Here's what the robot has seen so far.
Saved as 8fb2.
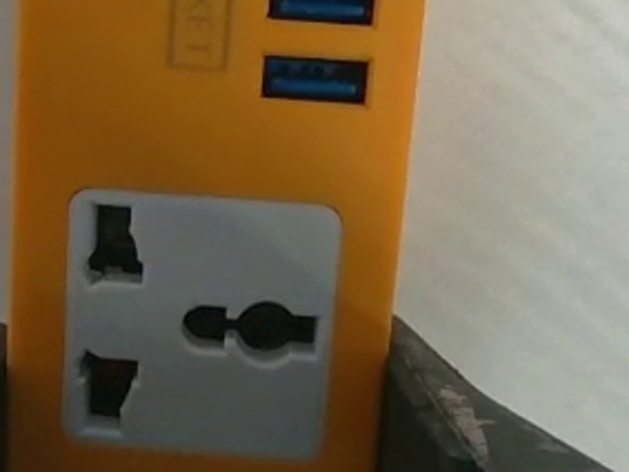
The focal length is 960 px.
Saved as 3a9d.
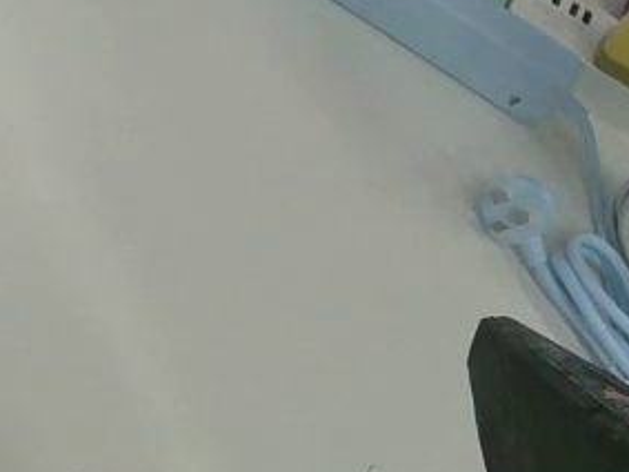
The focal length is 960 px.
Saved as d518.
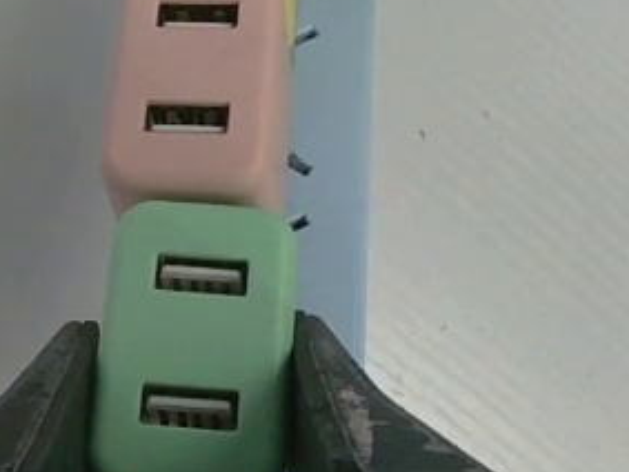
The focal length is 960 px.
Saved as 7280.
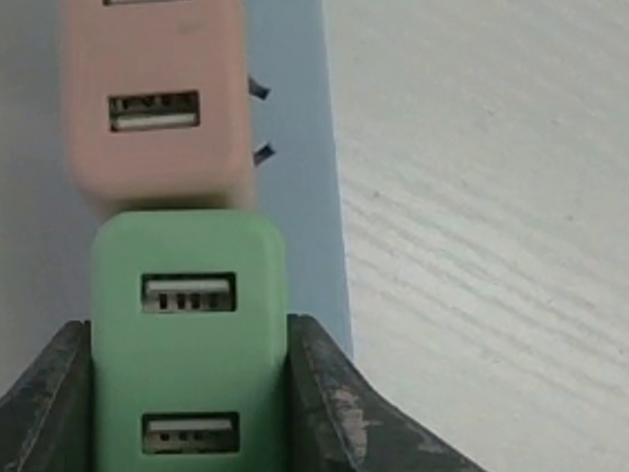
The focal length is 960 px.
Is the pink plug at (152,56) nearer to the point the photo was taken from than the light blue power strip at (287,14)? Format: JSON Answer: {"value": true}
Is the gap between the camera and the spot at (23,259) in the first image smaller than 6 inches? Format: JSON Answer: {"value": true}
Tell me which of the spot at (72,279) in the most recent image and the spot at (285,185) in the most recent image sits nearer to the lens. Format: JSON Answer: {"value": "spot at (285,185) in the most recent image"}
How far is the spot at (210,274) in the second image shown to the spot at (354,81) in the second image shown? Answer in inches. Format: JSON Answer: {"value_in": 6.2}
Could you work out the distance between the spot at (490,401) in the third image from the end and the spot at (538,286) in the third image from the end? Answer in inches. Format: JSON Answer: {"value_in": 16.2}
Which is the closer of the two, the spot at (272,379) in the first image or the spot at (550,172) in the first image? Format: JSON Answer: {"value": "spot at (272,379) in the first image"}
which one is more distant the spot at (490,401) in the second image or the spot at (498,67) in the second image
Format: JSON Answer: {"value": "spot at (498,67) in the second image"}
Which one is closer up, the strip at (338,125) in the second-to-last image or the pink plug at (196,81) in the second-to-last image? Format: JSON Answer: {"value": "pink plug"}
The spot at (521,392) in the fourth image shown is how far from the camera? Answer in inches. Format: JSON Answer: {"value_in": 8.4}
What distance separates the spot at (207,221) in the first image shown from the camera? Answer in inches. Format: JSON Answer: {"value_in": 4.6}
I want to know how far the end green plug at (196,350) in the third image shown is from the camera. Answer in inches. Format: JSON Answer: {"value_in": 4.8}
